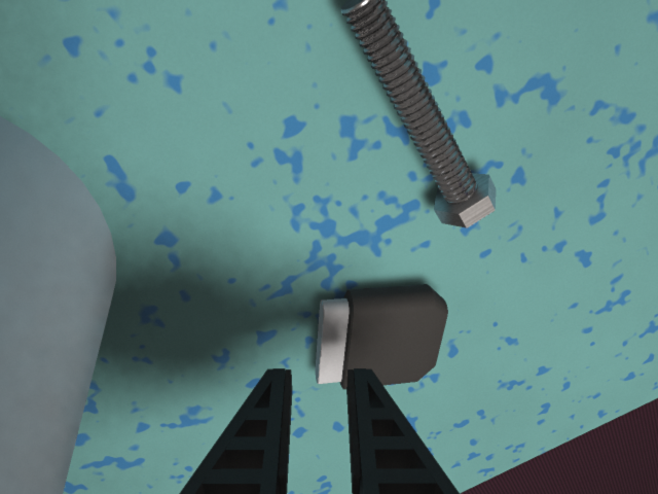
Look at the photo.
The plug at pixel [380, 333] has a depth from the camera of 16 centimeters.
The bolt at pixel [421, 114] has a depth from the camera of 12 centimeters.
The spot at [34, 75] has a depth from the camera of 11 centimeters.
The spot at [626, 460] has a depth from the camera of 187 centimeters.
